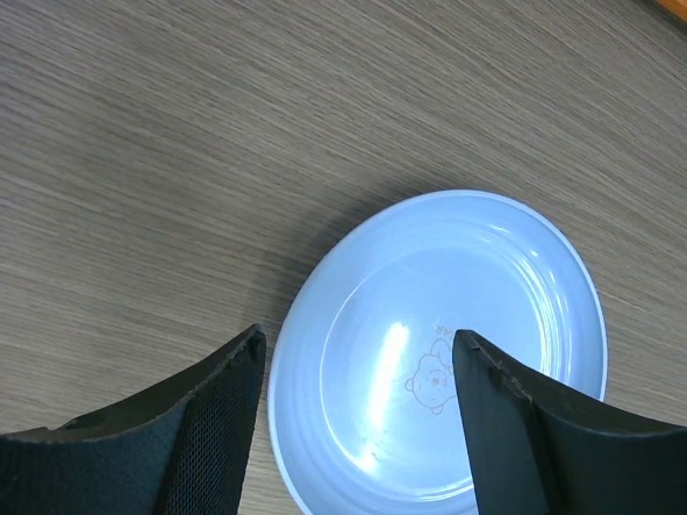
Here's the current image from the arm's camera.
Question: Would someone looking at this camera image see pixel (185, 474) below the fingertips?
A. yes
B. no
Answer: A. yes

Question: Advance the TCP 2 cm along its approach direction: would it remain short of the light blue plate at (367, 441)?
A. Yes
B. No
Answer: B. No

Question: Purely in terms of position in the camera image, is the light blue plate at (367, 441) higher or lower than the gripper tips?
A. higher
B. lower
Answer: B. lower

